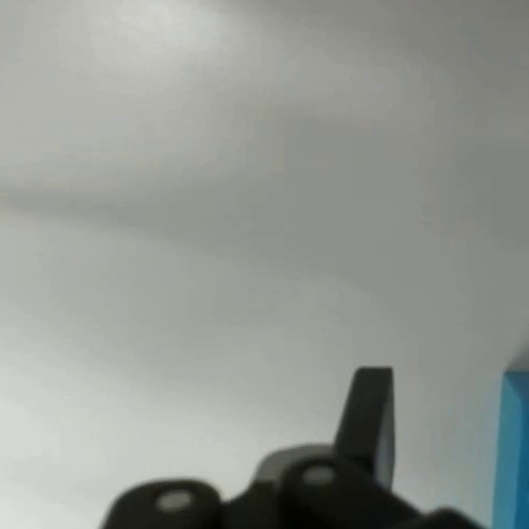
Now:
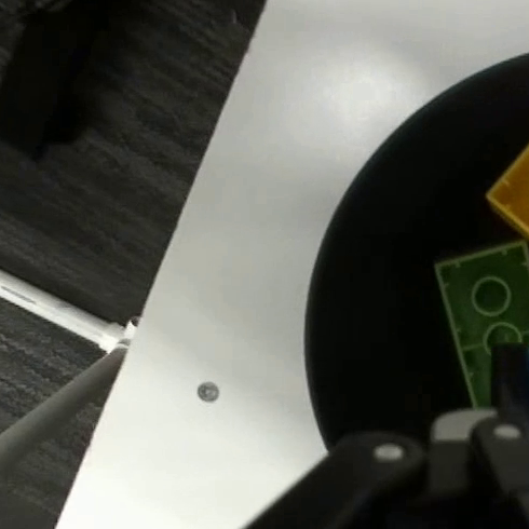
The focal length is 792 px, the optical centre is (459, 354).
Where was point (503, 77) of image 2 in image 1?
out of view
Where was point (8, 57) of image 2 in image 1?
out of view
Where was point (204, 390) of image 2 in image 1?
out of view
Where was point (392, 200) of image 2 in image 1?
out of view
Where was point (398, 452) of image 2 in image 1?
on the gripper
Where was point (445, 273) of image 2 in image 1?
out of view
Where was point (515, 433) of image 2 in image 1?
on the gripper
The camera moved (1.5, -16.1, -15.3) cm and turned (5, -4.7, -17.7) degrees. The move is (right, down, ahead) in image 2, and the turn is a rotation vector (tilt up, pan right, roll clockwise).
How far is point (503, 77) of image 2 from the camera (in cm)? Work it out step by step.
In image 1: out of view, so can't triangulate
Estimated depth ≈ 20.8 cm
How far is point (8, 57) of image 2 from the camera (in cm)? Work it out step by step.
In image 1: out of view, so can't triangulate
Estimated depth ≈ 99.5 cm
